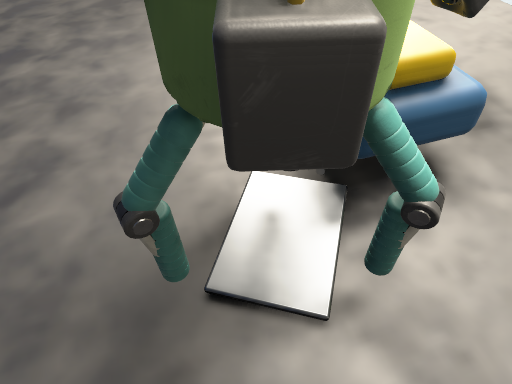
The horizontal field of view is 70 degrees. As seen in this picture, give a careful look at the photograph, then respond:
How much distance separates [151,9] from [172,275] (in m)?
0.115

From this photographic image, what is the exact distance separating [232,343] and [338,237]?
0.088m

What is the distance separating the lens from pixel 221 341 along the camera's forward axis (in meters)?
0.187

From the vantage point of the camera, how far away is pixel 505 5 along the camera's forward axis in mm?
468

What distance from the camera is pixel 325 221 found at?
0.760 feet

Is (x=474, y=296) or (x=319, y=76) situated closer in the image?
(x=319, y=76)

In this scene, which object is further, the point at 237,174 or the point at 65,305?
the point at 237,174

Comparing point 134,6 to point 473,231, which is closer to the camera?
point 473,231

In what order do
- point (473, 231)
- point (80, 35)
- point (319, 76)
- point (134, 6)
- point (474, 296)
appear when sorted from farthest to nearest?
point (134, 6)
point (80, 35)
point (473, 231)
point (474, 296)
point (319, 76)

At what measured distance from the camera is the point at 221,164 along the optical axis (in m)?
0.280

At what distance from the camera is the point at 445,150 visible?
0.281m

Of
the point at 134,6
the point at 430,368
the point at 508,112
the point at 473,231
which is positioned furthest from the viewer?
the point at 134,6

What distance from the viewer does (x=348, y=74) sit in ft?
0.229

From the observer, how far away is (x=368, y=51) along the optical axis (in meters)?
0.067

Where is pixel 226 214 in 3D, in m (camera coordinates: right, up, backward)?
(-0.020, -0.015, -0.245)

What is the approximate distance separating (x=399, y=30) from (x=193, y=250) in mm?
169

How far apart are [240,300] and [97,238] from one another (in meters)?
0.105

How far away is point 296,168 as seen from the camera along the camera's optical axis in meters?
0.088

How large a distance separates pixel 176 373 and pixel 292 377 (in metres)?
0.056

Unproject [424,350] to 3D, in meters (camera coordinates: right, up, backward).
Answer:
(0.083, -0.078, -0.180)

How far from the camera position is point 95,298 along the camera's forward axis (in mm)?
206

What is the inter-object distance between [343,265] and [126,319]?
125mm

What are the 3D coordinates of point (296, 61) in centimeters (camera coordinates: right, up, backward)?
(0.7, 2.4, -6.8)
